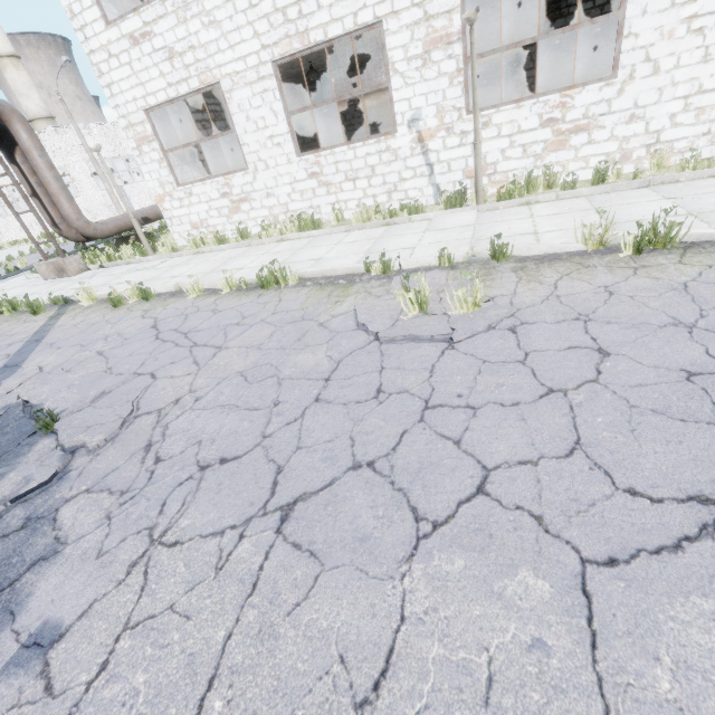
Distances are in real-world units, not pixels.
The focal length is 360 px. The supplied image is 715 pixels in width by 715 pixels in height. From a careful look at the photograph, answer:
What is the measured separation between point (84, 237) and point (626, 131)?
1722 cm

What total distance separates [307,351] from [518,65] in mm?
16899

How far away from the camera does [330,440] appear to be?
9.27ft

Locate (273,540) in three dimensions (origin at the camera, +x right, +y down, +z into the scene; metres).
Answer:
(-0.52, 1.12, 2.20)

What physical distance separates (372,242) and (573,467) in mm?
6269

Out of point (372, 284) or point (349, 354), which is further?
point (372, 284)

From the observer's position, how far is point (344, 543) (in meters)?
2.08

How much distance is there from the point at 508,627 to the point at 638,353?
7.91 feet

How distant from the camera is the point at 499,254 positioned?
510 centimetres

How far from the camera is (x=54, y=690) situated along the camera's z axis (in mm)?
1765

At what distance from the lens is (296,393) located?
3.47 metres

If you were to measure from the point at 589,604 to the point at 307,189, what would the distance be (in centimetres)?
1082

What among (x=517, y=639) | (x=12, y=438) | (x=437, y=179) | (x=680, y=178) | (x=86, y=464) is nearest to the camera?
(x=517, y=639)

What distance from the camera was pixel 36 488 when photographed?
10.0 feet

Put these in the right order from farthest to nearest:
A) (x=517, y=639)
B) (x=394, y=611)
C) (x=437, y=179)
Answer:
1. (x=437, y=179)
2. (x=394, y=611)
3. (x=517, y=639)

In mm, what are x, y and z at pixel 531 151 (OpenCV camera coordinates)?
(3979, -4721, 8188)

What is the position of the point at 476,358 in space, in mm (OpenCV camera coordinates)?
(1107, 5, 3326)

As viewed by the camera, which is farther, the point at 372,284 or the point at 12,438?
the point at 372,284

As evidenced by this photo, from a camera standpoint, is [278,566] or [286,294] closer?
[278,566]

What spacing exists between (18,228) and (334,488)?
51977mm

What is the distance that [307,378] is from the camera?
3662mm

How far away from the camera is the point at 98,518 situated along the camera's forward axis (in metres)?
2.66

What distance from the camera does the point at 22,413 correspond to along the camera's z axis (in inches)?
165
